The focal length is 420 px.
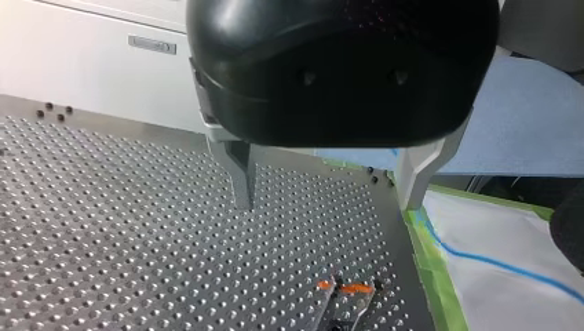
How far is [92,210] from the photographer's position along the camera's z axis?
484 mm

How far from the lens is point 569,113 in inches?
35.65

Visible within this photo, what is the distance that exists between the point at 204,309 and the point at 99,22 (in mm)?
890

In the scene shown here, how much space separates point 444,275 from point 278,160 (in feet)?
1.00

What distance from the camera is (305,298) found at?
0.45 m

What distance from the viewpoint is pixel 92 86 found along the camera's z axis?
1116 mm

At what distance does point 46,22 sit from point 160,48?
10.54 inches

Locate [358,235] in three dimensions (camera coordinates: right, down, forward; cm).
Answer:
(8.4, 7.7, 56.8)

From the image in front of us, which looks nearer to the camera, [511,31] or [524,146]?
[524,146]

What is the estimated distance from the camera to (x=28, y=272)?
39.4cm

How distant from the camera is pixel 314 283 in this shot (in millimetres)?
470

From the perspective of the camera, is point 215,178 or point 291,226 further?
point 215,178

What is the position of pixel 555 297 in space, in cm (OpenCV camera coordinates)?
(36.5, 16.7, 59.1)

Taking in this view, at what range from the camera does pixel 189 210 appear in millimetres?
526

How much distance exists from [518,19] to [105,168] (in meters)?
1.16

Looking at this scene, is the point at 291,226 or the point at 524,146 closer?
the point at 291,226

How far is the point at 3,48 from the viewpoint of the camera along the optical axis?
102.7cm
